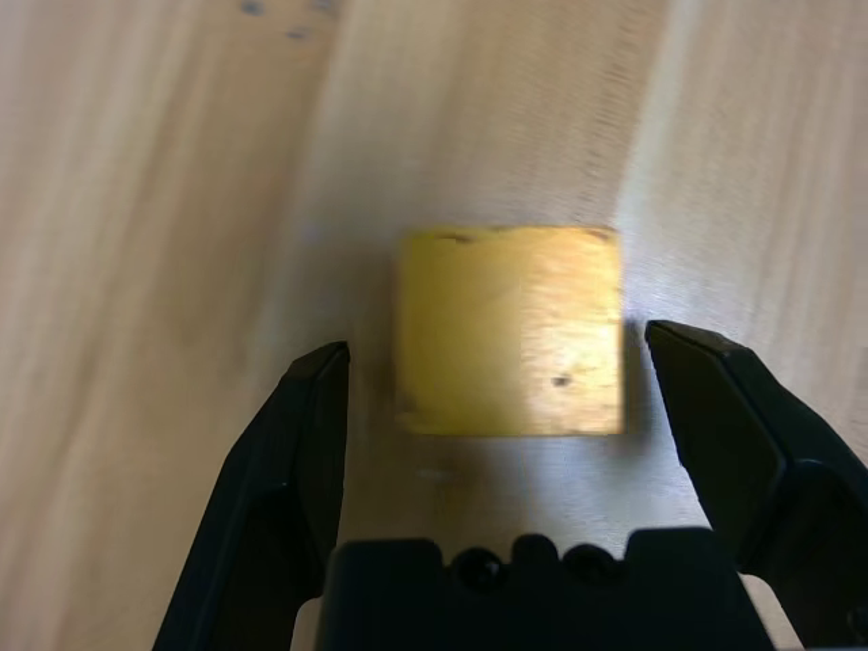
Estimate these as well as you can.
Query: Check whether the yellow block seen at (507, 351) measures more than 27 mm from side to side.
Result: yes
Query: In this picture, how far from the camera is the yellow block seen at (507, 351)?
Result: 10.2 cm
